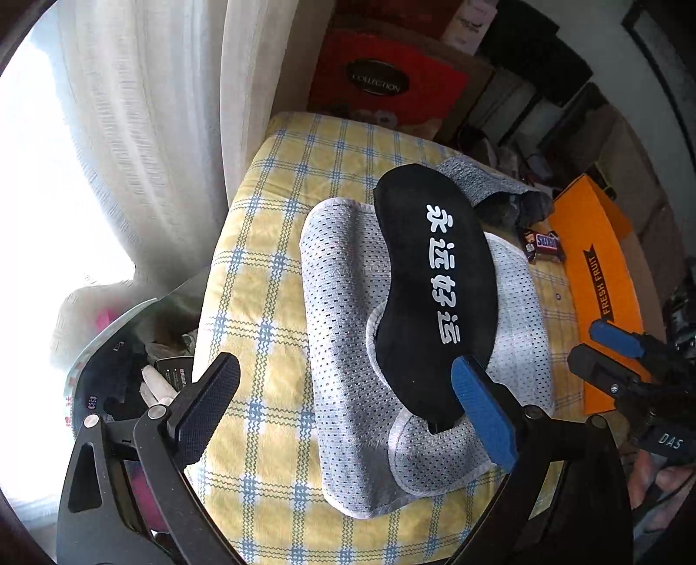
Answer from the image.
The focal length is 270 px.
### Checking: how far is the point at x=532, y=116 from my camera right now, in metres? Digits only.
0.723

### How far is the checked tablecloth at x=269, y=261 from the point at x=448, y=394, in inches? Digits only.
5.3

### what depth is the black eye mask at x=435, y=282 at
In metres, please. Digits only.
0.162

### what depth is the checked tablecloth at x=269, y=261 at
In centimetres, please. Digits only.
16.8

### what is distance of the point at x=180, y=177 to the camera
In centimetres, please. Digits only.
22.6

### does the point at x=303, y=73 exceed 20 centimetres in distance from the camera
yes

